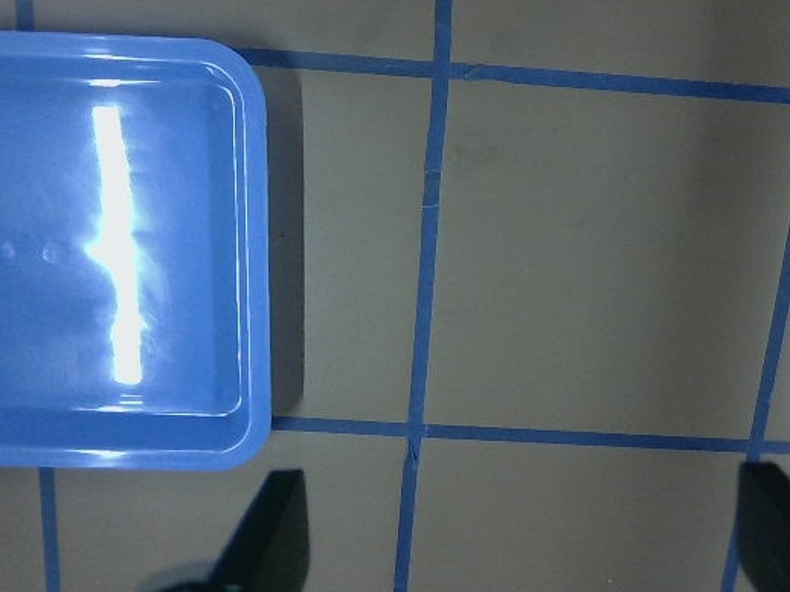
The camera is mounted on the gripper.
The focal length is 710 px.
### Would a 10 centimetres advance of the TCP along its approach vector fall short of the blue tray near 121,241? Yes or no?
Yes

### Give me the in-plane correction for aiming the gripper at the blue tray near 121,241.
Left: 22.8 centimetres, up: 1.6 centimetres

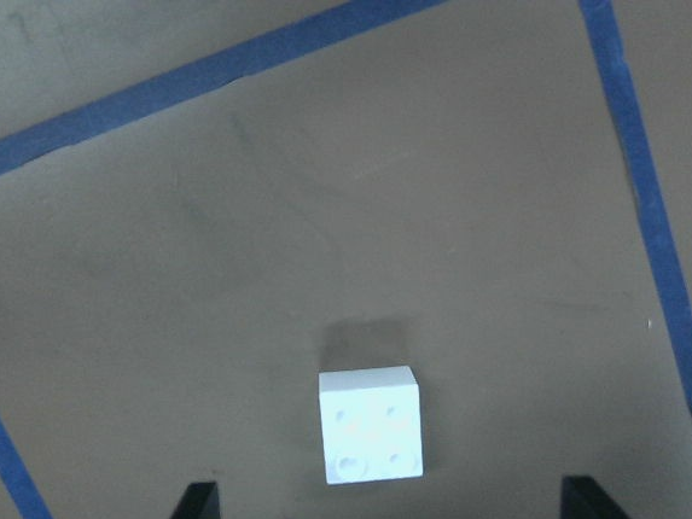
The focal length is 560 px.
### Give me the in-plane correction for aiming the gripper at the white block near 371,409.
Left: 0.4 centimetres, up: 1.8 centimetres

